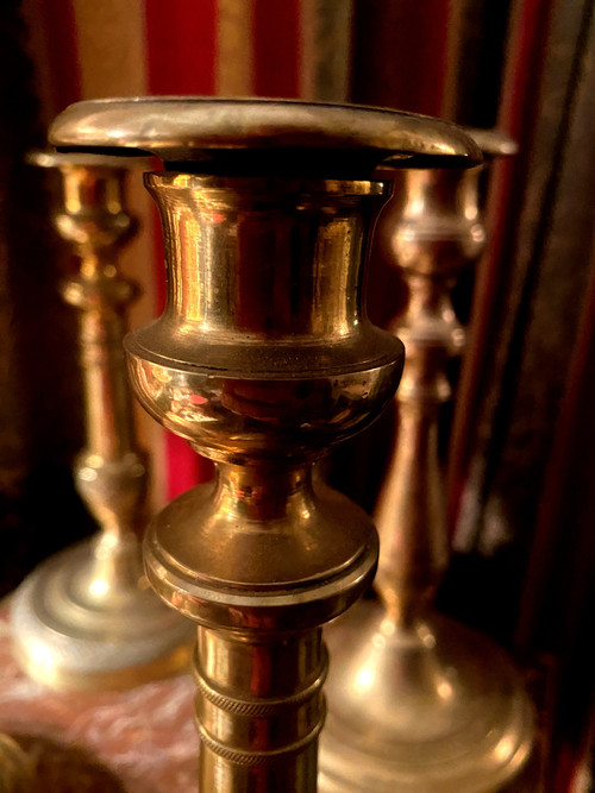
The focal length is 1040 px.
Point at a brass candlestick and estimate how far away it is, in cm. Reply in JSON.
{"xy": [111, 472], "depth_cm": 47.3}
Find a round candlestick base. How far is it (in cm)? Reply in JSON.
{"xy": [94, 627], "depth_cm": 47.3}
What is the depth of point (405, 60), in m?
0.478
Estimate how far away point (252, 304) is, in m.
0.281
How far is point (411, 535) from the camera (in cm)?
42.8
